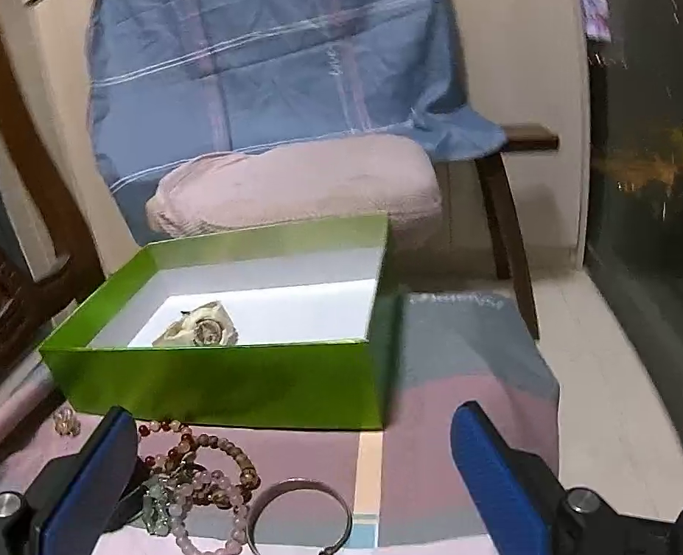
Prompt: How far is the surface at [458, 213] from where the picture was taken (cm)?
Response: 121.3

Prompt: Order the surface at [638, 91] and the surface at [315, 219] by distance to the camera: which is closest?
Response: surface at [315, 219]

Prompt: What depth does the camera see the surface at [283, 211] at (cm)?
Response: 48.8

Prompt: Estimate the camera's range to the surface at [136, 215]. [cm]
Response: 102.2

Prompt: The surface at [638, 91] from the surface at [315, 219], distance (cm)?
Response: 88.2

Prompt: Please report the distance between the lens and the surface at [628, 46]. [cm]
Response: 79.6

